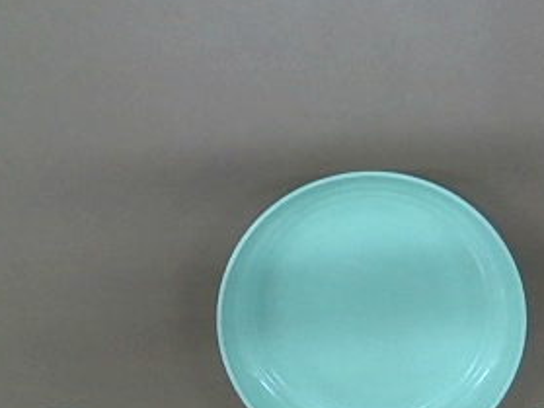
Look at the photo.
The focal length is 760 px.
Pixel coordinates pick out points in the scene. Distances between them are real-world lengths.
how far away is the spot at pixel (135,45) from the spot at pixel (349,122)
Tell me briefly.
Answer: roughly 5.7 in
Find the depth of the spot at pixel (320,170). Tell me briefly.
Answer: Close to 19.4 in.
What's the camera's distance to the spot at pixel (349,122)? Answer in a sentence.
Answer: The camera is 19.1 in from the spot at pixel (349,122).
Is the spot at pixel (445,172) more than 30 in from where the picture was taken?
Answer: No
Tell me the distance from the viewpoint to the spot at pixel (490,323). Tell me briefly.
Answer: Approximately 19.3 in.
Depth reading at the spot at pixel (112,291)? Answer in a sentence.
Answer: It's roughly 20.7 in from the lens.
